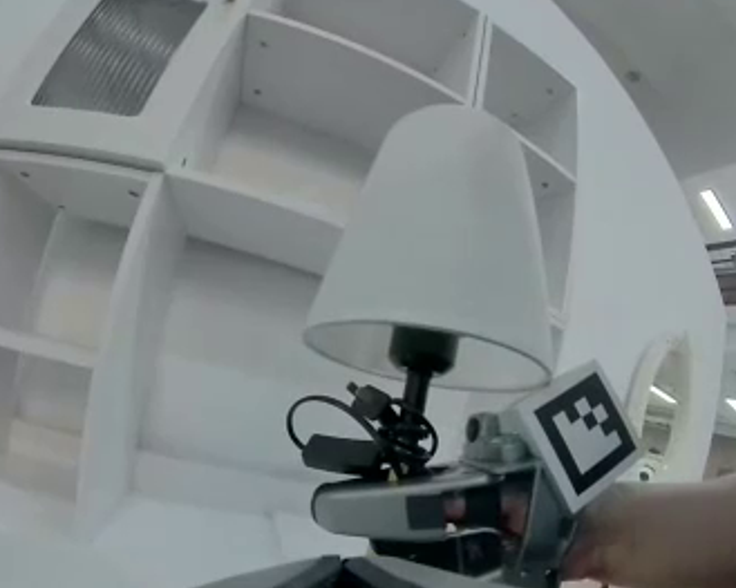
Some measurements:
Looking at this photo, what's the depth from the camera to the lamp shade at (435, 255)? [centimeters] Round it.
18
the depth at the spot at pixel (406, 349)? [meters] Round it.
0.21
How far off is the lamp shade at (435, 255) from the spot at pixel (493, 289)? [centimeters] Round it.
3
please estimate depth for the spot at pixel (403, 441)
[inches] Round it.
8
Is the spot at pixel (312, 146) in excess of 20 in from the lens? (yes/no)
yes
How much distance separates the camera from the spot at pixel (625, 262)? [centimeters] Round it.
113
